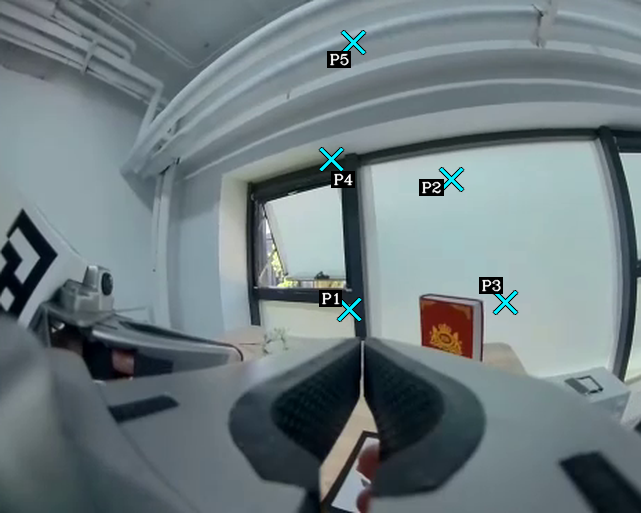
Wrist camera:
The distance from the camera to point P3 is 0.86 m.
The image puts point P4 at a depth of 1.28 m.
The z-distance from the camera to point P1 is 1.28 m.
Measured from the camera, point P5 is 0.58 m away.
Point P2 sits 0.98 m from the camera.
